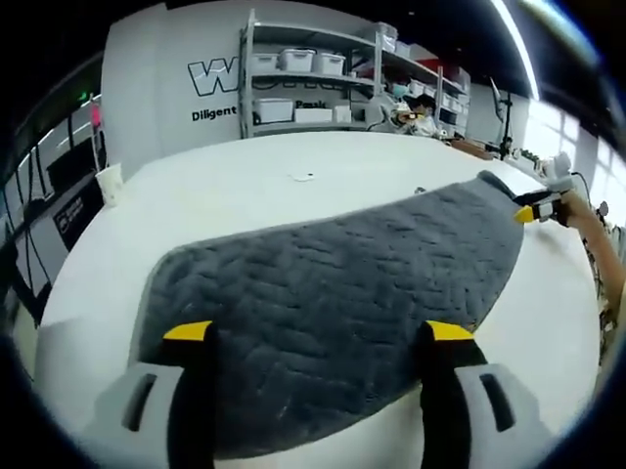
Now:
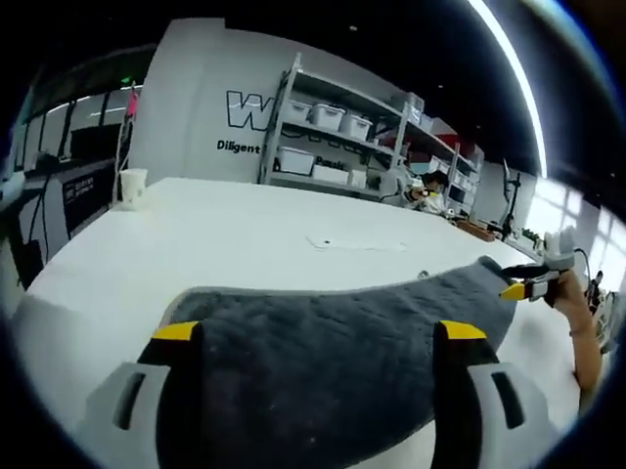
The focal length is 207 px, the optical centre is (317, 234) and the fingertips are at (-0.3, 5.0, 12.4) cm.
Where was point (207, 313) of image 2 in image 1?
[184, 272]
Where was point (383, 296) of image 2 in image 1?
[373, 217]
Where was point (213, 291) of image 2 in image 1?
[188, 249]
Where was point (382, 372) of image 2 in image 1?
[378, 300]
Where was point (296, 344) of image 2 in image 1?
[274, 284]
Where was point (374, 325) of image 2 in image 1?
[363, 249]
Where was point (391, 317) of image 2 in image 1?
[384, 237]
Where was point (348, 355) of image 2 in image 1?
[334, 285]
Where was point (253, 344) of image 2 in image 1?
[228, 294]
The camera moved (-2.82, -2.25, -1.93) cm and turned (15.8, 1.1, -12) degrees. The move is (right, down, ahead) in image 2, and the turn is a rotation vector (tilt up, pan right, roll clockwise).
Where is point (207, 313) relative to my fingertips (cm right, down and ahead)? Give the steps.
Match in image 1: (184, 272)
Lens distortion: too large to triangulate
Estimated depth ≈ 15.1 cm
Right of the camera ≈ -9.4 cm
Down from the camera ≈ 6.7 cm
Offset = (right, down, depth) − fingertips = (-9.4, 6.7, 15.1) − (-0.3, 5.0, 12.4) = (-9.1, 1.7, 2.7) cm
Is that point where the fingertips would close? no
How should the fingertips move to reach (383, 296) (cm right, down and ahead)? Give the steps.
Match in image 1: (373, 217)
Lens distortion: too large to triangulate
Estimated depth ≈ 24.4 cm
Right of the camera ≈ 8.4 cm
Down from the camera ≈ 7.8 cm
Offset = (right, down, depth) − fingertips = (8.4, 7.8, 24.4) − (-0.3, 5.0, 12.4) = (8.7, 2.8, 12.0) cm
Is that point where the fingertips would close? no
